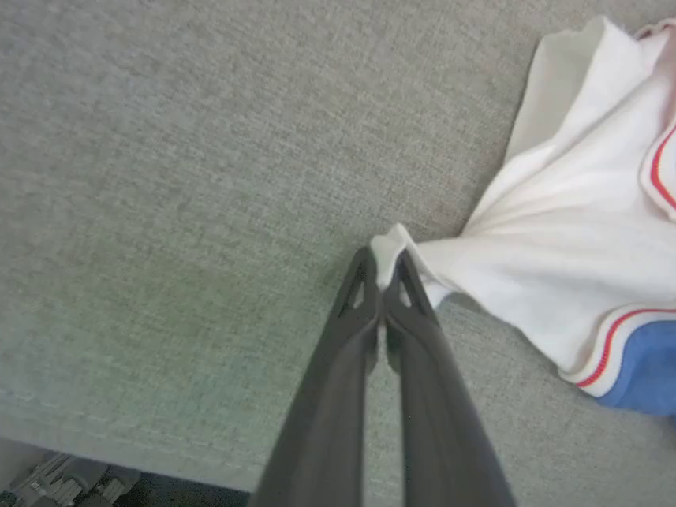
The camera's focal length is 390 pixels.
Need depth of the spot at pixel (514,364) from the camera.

5.1in.

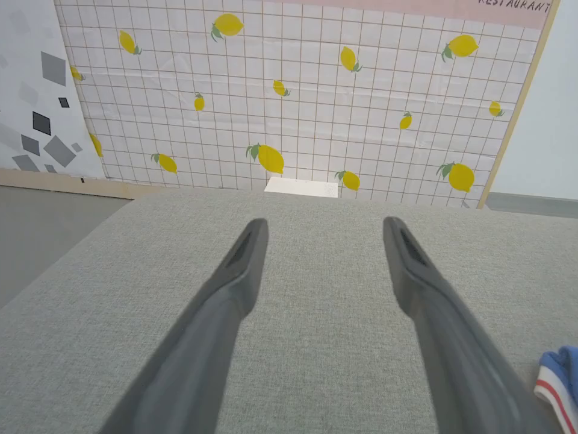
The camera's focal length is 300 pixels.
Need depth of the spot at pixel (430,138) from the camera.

29.3in.

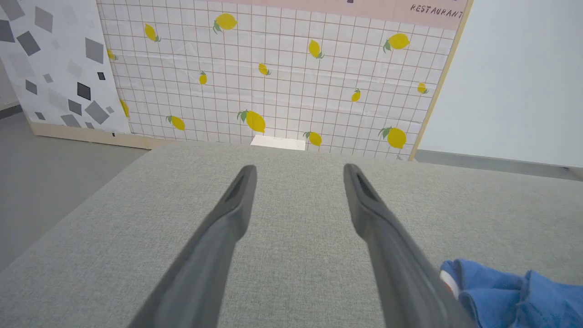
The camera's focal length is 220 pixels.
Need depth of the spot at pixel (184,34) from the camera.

28.5in.

